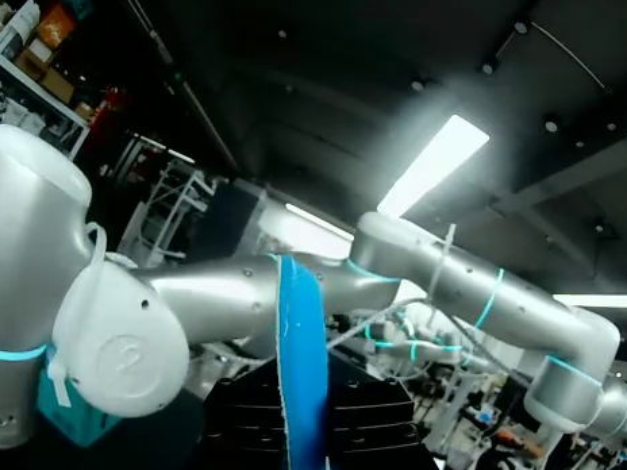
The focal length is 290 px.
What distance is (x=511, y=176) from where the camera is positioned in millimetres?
2316

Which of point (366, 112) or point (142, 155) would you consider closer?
point (366, 112)

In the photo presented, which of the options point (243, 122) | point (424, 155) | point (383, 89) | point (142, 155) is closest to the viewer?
point (424, 155)

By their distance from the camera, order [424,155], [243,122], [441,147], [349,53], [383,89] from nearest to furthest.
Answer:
[441,147]
[424,155]
[349,53]
[383,89]
[243,122]

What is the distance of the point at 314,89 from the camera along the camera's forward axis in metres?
2.876

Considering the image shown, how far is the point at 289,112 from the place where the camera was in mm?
3492

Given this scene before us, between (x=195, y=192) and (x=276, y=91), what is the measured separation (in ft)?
6.301

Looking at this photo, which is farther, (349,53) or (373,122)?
(373,122)

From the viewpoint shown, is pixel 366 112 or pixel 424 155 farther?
pixel 366 112

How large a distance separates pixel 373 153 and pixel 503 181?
5.266 feet

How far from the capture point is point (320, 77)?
2.651 metres

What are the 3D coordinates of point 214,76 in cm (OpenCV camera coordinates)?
(-118.8, -195.3, 294.0)

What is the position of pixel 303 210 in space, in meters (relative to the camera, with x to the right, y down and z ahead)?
(-0.180, -0.449, 5.117)

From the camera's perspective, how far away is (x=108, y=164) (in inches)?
105.06

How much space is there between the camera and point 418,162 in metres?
2.057

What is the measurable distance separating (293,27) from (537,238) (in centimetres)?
361.5

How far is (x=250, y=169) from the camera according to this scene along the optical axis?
4786 mm

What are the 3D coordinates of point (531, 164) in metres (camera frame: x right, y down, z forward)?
(2.013, -0.695, 2.017)

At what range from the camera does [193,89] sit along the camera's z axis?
3.070m

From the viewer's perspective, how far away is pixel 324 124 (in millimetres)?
3385

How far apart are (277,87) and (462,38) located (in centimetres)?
223.0

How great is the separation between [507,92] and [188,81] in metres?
3.358

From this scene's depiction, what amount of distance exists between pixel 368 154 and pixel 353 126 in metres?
0.494
